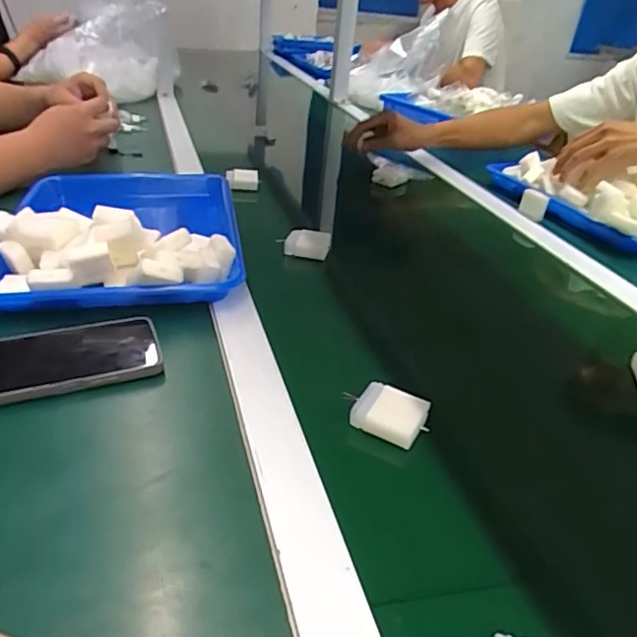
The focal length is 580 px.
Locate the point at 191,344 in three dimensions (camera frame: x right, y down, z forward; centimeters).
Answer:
(-11.1, 2.2, 49.9)

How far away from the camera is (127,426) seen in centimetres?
41.0

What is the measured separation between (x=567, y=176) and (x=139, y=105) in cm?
80.2

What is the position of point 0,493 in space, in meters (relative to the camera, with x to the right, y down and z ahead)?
(-0.198, 0.109, 0.355)

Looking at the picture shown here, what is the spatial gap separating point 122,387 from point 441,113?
3.054ft

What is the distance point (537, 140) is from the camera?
1069 millimetres

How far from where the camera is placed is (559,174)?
86.2cm

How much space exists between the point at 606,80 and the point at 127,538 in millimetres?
1059

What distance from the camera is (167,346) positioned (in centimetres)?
49.4

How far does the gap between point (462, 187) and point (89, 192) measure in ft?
1.877

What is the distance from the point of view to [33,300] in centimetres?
49.7

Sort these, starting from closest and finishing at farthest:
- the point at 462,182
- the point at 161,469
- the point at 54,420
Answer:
the point at 161,469
the point at 54,420
the point at 462,182

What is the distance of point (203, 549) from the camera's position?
1.088 ft

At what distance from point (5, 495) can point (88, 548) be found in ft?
0.246

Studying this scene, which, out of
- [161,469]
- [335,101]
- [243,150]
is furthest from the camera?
[243,150]

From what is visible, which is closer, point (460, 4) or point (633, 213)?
point (633, 213)

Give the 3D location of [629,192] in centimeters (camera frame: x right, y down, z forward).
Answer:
(41.8, -17.0, 78.5)

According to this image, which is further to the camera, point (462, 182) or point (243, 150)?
point (243, 150)

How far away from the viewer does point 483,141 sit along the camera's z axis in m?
1.054

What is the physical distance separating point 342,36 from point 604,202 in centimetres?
94.3

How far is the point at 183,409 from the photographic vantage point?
0.428 meters

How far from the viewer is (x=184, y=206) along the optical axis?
776 mm

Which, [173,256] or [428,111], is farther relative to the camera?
[428,111]
